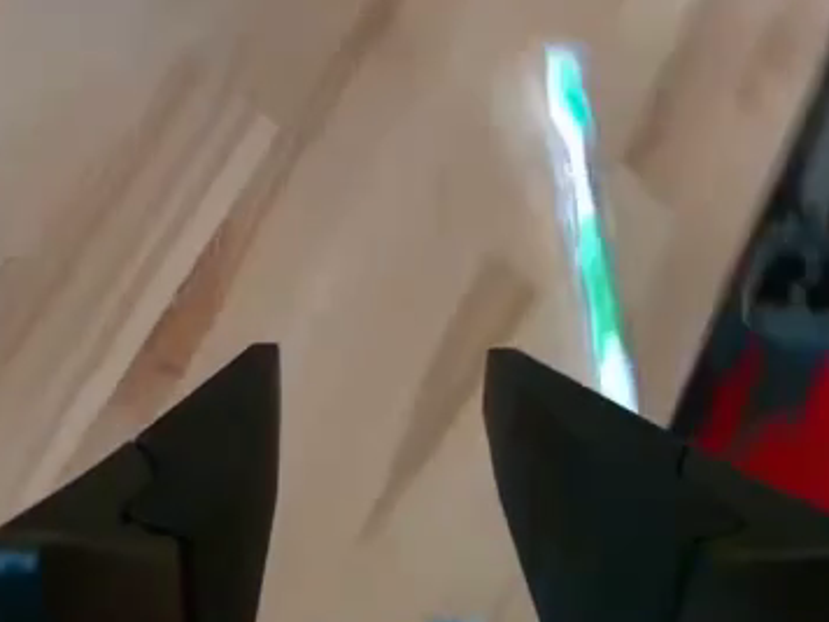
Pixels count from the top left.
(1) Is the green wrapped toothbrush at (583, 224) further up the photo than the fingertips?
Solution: Yes.
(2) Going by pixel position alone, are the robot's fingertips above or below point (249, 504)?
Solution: In the image, the robot's fingertips are above point (249, 504).
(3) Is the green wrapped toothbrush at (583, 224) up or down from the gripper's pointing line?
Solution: Go down.
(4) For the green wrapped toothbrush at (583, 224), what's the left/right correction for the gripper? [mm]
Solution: 101 millimetres right, roughly.
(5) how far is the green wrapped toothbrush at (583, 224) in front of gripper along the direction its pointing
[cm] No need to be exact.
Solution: About 20 centimetres along the axis.
